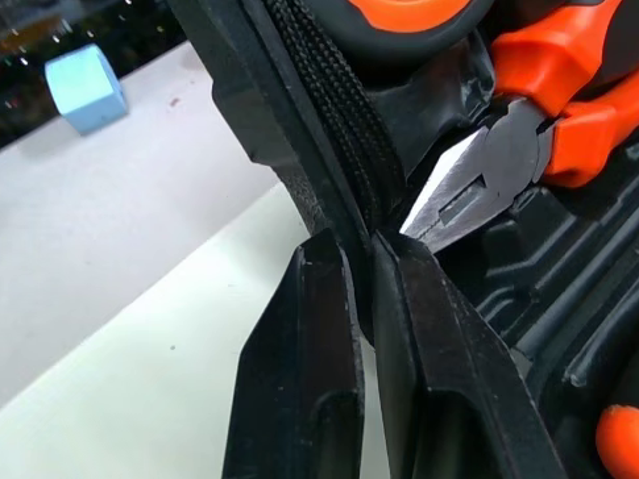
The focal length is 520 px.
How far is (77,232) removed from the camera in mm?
289

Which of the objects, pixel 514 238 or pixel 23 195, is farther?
pixel 23 195

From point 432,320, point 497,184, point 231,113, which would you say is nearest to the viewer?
point 432,320

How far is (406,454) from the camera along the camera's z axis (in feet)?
0.225

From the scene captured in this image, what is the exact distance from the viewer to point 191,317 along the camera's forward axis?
0.643 ft

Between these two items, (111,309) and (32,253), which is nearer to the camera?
(111,309)

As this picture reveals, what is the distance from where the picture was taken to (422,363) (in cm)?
6.5

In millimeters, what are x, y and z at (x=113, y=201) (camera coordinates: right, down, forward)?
(-121, -22, 304)

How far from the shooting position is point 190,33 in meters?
0.087

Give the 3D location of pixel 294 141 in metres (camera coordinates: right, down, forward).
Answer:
(-0.004, -0.016, 0.087)

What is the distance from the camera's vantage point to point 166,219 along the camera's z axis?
0.263 meters

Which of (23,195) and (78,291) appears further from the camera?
(23,195)

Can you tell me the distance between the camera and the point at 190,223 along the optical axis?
0.252 m

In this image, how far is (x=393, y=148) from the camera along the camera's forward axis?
0.098 meters

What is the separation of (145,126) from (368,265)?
0.333 metres

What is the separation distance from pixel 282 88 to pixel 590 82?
92mm

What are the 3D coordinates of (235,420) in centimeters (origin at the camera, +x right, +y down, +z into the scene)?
(-1.0, 2.1, 6.1)

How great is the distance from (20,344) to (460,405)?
0.725 ft

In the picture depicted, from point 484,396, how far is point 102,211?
0.281 metres

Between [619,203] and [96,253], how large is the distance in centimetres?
23.0

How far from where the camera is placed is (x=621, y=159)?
142mm

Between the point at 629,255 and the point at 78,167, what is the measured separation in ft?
1.145

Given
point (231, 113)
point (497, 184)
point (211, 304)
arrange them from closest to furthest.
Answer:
1. point (231, 113)
2. point (497, 184)
3. point (211, 304)
